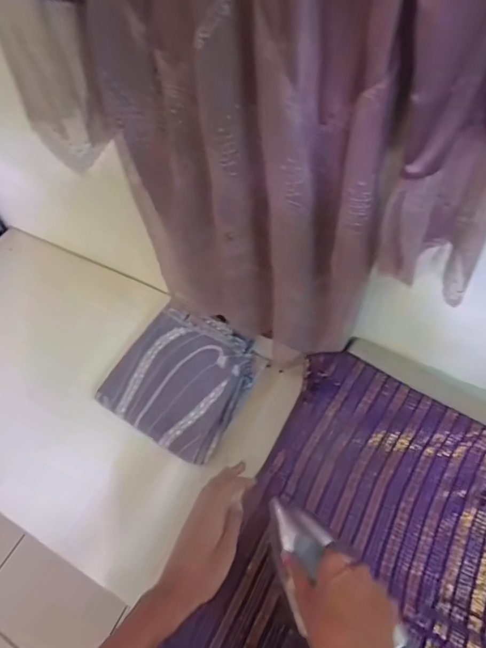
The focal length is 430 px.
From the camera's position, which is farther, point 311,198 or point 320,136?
point 311,198

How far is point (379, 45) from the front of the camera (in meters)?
0.32

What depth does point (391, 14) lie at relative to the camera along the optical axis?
29.7 centimetres

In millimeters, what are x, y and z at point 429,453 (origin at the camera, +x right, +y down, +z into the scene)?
(256, 178, 588)

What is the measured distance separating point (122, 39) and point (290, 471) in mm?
535

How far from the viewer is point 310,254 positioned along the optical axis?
21.54 inches

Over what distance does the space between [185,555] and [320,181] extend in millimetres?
436

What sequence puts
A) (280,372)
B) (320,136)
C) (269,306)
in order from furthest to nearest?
(280,372), (269,306), (320,136)

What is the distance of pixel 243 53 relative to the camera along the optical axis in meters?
0.38

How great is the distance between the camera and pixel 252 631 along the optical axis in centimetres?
49.2

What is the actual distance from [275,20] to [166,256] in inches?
16.42

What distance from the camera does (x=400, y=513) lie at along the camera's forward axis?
55.3 centimetres

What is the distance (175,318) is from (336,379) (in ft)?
1.16

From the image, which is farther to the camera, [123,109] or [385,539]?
[385,539]

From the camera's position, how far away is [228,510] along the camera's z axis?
1.626 ft

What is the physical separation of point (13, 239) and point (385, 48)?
1.03m

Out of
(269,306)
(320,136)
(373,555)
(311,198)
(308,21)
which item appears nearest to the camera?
(308,21)

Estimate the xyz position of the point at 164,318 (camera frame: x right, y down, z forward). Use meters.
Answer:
(-0.159, -0.010, 0.861)

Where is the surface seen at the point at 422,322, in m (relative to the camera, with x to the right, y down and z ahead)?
(0.380, -0.004, 0.902)

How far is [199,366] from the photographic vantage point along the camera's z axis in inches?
31.45

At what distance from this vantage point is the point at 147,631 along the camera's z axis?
0.43 m

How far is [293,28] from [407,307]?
68.2 centimetres

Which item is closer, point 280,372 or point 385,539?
point 385,539
